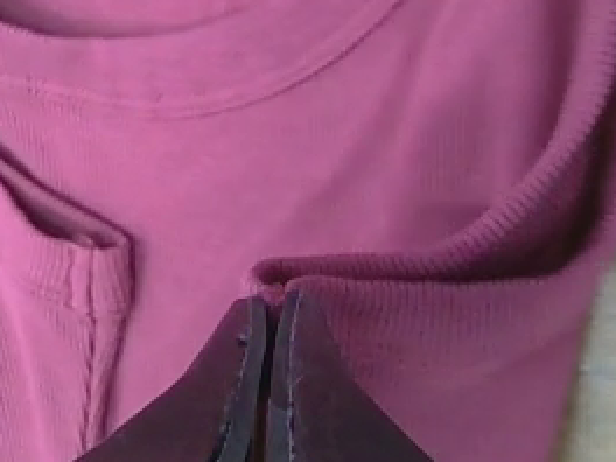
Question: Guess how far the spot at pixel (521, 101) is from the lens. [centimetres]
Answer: Somewhere near 17.7 cm.

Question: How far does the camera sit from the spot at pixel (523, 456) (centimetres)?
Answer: It's 19.5 cm away.

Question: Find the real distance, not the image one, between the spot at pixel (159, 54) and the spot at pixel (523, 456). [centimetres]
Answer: Around 12.1 cm.

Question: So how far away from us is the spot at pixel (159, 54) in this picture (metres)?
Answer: Around 0.214 m.

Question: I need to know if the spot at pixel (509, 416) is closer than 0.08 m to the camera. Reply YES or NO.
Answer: NO

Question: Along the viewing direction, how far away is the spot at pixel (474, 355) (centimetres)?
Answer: 17.9 cm.

